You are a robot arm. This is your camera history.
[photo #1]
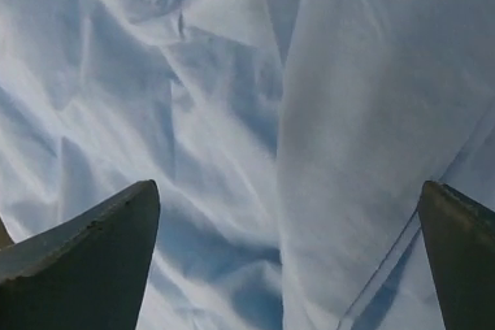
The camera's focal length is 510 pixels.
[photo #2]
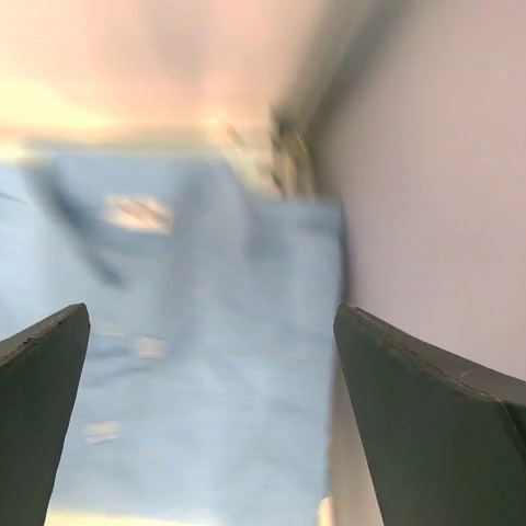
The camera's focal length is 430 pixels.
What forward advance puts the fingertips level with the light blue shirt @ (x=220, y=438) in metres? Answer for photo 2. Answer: 0.014 metres
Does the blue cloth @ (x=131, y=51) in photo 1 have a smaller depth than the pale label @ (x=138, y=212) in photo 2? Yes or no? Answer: yes
